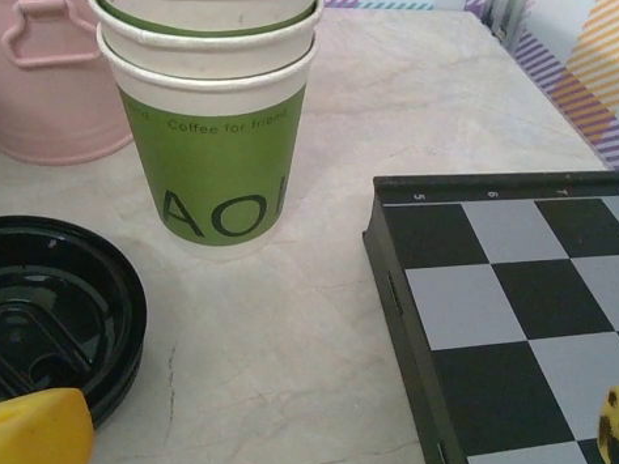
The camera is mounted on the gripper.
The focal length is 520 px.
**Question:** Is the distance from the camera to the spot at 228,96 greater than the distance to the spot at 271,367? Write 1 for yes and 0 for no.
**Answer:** 0

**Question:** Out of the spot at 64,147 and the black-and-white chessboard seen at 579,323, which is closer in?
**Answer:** I'd say the black-and-white chessboard seen at 579,323.

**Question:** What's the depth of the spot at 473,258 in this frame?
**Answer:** Estimated at 227 mm.

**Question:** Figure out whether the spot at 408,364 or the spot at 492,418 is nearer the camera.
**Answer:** The spot at 492,418, it seems.

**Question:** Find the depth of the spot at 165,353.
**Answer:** That's 229 mm.

